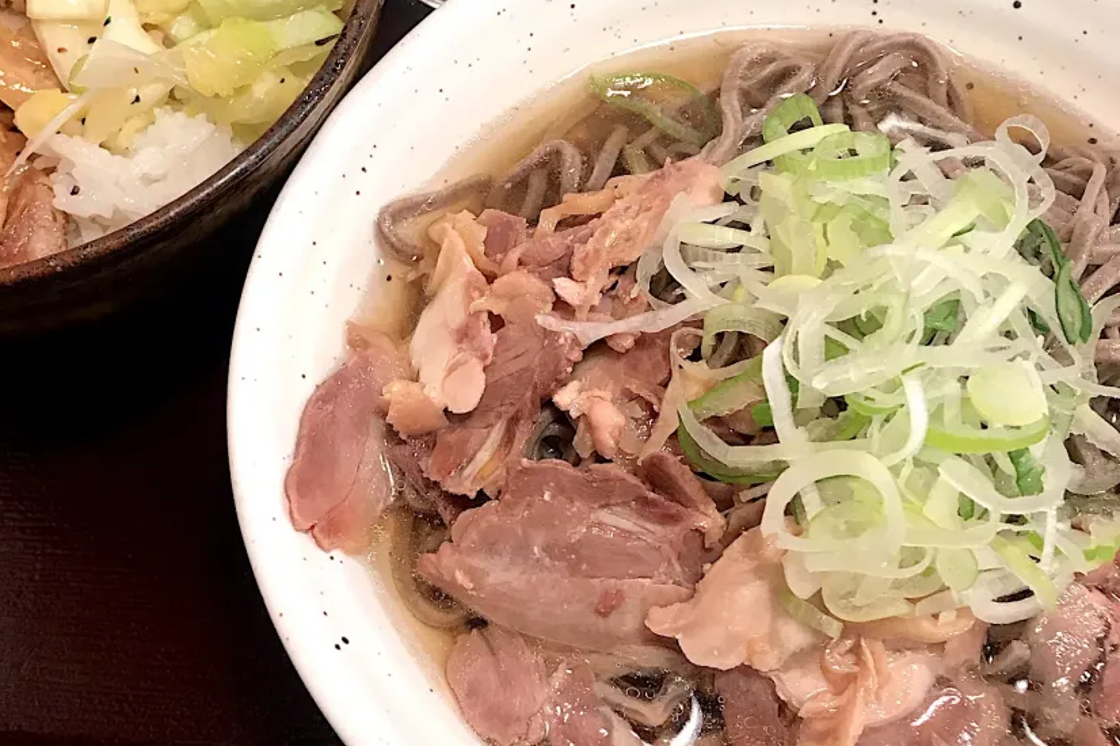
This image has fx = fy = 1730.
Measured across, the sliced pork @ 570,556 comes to 3.2 cm.
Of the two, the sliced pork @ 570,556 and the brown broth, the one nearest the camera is the sliced pork.
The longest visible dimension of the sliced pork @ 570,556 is 4.8 cm.
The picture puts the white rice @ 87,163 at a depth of 33.7 cm.
